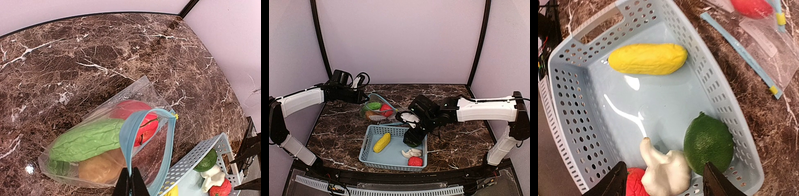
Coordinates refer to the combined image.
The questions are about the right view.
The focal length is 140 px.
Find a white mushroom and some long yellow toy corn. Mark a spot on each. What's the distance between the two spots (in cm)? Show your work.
White mushroom: pixel (664, 171), depth: about 17.3 cm
Long yellow toy corn: pixel (647, 59), depth: about 17.5 cm
Gap in the image plane: about 15.2 cm
Depth gap = 17.5 - 17.3 = 0.2 cm
Distance = sqrt(gap in the image plane^2 + depth gap^2) = sqrt(15.2^2 + 0.2^2) = 15.2 cm
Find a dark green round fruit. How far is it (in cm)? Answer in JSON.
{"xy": [708, 143], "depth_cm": 14.8}
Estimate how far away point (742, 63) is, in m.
0.204
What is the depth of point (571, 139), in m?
0.160
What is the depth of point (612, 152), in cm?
21.9
